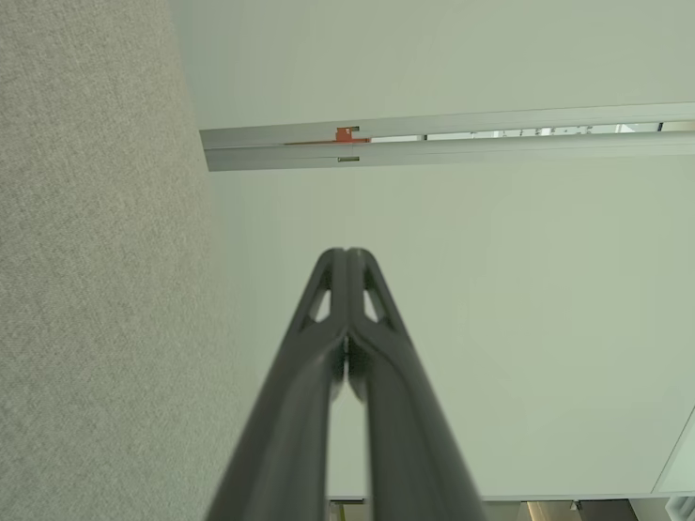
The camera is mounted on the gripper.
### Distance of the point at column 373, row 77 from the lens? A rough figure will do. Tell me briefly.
Estimated at 663 mm.

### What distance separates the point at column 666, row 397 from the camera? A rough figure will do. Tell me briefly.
Roughly 973 mm from the viewpoint.

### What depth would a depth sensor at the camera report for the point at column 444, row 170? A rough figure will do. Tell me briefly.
Close to 731 mm.

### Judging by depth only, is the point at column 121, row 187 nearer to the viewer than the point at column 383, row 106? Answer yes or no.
yes

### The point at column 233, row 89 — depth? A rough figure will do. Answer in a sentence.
The depth is 678 mm.

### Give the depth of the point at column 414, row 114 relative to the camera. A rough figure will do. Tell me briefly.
Approximately 689 mm.

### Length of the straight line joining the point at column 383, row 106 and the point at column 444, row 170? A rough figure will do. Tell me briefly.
About 142 mm.

